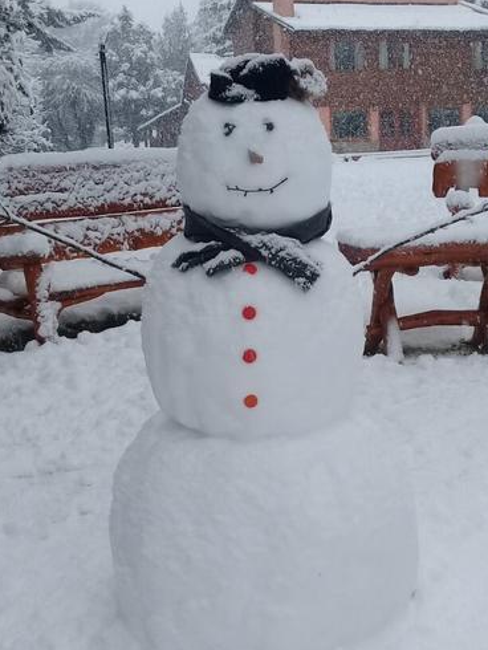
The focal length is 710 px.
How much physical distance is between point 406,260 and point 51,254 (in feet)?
7.97

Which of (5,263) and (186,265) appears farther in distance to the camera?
(5,263)

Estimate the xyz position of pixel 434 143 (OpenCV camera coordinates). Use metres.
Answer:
(1.43, -1.36, 5.34)

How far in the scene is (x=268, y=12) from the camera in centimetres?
2480

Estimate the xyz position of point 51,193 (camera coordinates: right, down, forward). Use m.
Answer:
(-1.44, -0.98, 5.39)

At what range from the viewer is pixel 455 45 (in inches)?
1054

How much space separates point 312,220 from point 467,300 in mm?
3382

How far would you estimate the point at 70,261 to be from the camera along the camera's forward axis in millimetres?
5977

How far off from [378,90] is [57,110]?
20.6m

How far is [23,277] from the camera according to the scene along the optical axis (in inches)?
225

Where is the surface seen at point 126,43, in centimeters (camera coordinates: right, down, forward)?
(-663, -1596, 4087)

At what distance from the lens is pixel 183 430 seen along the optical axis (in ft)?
7.19

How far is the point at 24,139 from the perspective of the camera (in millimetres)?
22158

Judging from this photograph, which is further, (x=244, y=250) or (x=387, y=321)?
(x=387, y=321)

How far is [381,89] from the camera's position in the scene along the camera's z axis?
1055 inches

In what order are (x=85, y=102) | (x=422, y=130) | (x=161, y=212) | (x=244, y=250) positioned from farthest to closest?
1. (x=85, y=102)
2. (x=422, y=130)
3. (x=161, y=212)
4. (x=244, y=250)

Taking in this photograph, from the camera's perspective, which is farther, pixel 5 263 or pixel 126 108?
pixel 126 108

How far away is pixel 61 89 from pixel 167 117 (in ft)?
25.0

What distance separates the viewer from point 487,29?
26045 millimetres

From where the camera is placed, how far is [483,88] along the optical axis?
1071 inches

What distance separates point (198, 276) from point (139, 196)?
12.5 ft

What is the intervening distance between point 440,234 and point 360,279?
207cm

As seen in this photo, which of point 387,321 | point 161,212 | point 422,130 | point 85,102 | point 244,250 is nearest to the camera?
point 244,250
